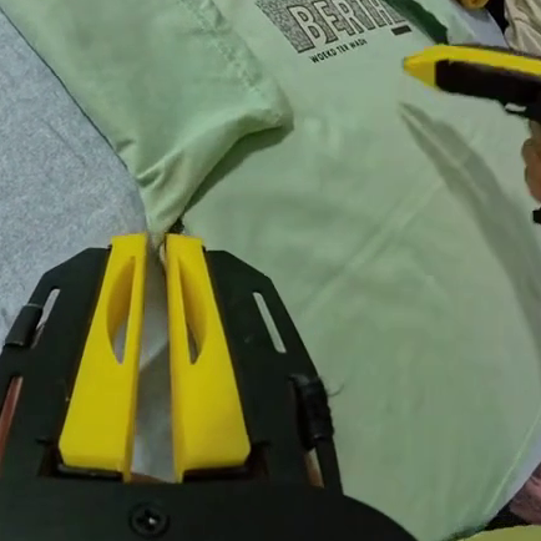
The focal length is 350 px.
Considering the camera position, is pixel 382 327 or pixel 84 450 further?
pixel 382 327

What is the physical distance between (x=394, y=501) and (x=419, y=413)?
73mm

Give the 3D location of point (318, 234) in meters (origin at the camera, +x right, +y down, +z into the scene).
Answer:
(0.032, -0.023, 0.236)

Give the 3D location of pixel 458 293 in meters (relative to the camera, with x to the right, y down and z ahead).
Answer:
(0.173, 0.022, 0.309)

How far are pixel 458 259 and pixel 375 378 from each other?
145 millimetres

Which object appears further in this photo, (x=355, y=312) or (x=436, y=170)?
(x=436, y=170)

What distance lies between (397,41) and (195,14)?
0.781 feet

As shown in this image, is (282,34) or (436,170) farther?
(436,170)

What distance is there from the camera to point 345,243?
247 mm

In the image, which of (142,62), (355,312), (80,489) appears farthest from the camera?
(355,312)

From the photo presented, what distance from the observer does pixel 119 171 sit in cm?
17.9

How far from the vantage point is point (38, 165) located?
0.157m

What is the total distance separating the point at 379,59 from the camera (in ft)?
1.024

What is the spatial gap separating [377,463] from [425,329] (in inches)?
4.21

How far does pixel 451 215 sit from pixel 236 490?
33.1 centimetres

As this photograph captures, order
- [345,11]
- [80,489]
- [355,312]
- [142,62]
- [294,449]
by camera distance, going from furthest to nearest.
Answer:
[345,11], [355,312], [142,62], [294,449], [80,489]

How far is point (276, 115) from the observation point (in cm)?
22.8

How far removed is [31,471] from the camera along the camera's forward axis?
48 millimetres

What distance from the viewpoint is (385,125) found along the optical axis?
293 mm

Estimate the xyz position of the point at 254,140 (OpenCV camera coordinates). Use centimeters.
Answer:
(-0.7, -8.5, 22.3)

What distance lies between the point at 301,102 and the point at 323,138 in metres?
0.032

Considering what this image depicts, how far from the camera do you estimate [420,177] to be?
0.998 ft

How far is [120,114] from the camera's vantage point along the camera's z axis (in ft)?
0.590
